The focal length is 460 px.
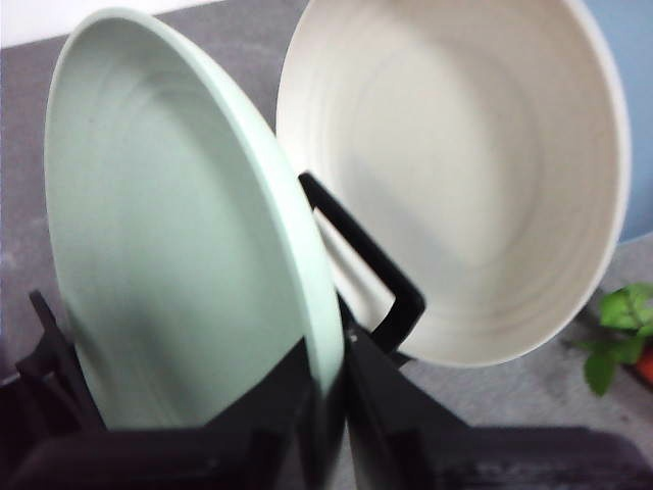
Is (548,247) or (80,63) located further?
(548,247)

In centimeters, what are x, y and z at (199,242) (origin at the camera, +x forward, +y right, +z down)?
(17.0, -4.9, -0.1)

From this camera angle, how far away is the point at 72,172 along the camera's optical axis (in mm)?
203

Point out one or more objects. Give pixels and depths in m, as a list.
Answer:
- cream-white plate (459, 174): 0.236 m

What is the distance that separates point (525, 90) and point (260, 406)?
0.554 ft

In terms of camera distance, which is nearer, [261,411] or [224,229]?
[261,411]

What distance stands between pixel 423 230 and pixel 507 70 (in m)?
0.096

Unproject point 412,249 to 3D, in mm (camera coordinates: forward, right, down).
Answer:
(268, 46, 2)

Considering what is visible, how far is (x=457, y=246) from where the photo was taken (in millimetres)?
245

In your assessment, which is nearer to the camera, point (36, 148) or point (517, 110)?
point (517, 110)

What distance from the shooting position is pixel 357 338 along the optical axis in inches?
4.27

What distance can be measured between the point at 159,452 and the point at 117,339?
0.573 ft

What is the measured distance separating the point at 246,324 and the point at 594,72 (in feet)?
0.476

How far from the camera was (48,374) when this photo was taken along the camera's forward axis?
0.793 feet

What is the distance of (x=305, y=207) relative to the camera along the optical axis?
0.345 ft

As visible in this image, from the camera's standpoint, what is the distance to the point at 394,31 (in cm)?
24.0

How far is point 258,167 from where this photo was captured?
98 mm

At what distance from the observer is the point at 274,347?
14.8 cm
